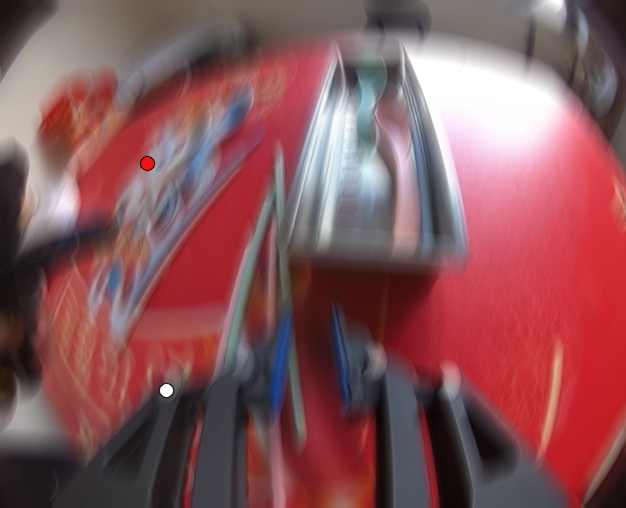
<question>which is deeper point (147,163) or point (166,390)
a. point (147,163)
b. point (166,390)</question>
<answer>a</answer>
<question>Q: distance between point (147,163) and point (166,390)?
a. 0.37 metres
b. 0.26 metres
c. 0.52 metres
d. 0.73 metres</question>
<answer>a</answer>
